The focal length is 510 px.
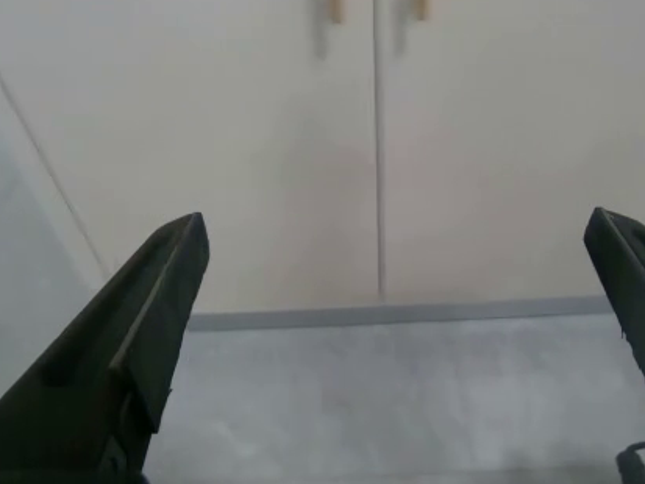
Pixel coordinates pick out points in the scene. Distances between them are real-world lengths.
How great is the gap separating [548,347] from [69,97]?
772 mm

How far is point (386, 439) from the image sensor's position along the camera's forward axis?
74.4 centimetres

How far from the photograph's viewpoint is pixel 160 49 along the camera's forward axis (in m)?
0.520

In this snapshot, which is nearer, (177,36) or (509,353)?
(177,36)

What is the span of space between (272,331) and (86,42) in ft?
1.749

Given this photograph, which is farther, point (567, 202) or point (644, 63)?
point (567, 202)

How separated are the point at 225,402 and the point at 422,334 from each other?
0.341m

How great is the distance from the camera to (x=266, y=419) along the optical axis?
781mm

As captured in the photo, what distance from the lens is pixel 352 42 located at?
1.680 feet

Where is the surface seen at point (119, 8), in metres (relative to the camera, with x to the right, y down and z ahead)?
(-0.190, -0.220, 0.494)

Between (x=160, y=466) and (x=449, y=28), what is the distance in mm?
689

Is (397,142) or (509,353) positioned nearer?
(397,142)

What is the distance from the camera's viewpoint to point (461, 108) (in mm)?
558

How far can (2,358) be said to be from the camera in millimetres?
578

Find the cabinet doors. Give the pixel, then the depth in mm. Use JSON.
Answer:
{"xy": [378, 121], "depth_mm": 570}

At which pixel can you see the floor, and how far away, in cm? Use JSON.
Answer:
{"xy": [395, 417], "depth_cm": 76.5}

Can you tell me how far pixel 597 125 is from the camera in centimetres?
57.2

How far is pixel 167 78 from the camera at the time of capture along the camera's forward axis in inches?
21.29

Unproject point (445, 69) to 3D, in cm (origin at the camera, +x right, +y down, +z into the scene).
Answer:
(12.9, -18.1, 52.8)
